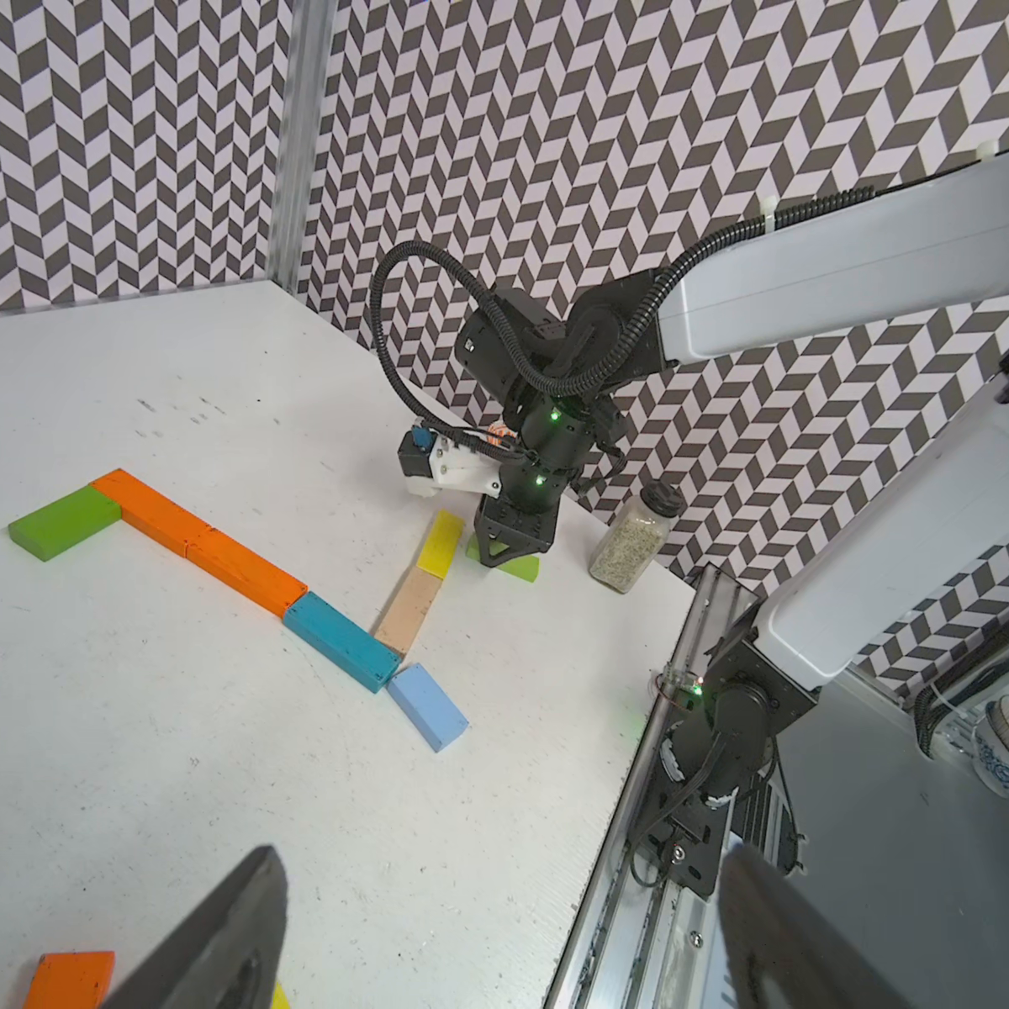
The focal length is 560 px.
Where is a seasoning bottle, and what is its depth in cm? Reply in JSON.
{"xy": [645, 520], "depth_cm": 56.3}
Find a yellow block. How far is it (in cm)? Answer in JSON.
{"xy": [443, 537], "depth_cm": 55.5}
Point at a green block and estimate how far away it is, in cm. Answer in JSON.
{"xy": [62, 523], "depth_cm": 40.3}
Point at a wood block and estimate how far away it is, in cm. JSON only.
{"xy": [73, 975], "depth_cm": 25.2}
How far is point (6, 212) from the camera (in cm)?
52.3
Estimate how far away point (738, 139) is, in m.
0.545
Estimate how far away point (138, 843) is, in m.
0.303
